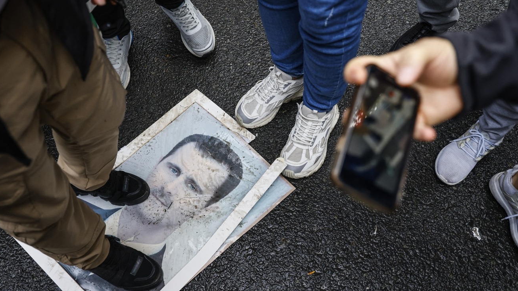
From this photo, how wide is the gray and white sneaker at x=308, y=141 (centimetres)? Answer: 10.7
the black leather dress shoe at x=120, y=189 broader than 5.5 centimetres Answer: Yep.
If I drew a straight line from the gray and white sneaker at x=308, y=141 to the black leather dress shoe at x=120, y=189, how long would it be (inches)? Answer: 20.4
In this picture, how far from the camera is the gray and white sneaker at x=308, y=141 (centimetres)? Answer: 116.8
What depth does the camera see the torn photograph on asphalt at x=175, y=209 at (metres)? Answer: 1.201
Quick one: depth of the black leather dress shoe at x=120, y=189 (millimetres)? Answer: 1162
